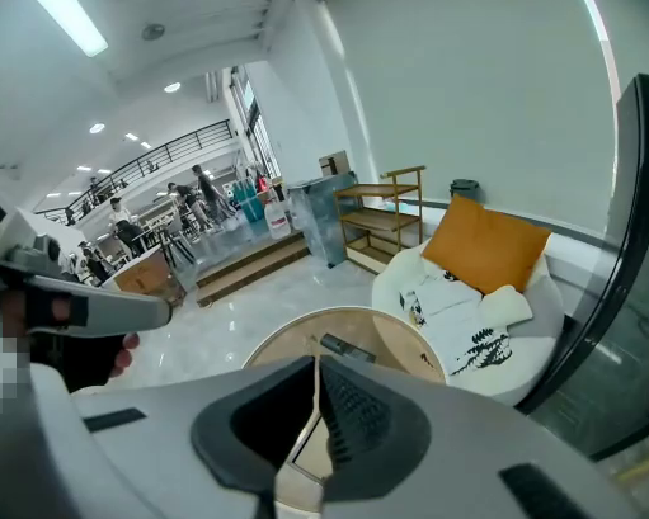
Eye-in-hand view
Please tell me the depth of the table near x=393, y=328 as seen from the camera.
(A) 0.57 m
(B) 0.40 m
Answer: (A) 0.57 m
Report the depth value at the surface at x=173, y=243.
(A) 1.18 m
(B) 2.25 m
(C) 4.32 m
(D) 0.61 m
Answer: (B) 2.25 m
When you look at this picture and think about how far things are from the camera, which would you say is nearer, the surface at x=202, y=321 or the surface at x=332, y=321?
(A) the surface at x=332, y=321
(B) the surface at x=202, y=321
Answer: (A) the surface at x=332, y=321
Estimate the true distance between the table near x=393, y=328 and the surface at x=281, y=130.
(A) 1.45 m
(B) 0.68 m
(C) 3.12 m
Answer: (C) 3.12 m
Out of the surface at x=450, y=231 and the surface at x=281, y=130, which is closer in?
(A) the surface at x=450, y=231
(B) the surface at x=281, y=130
Answer: (A) the surface at x=450, y=231
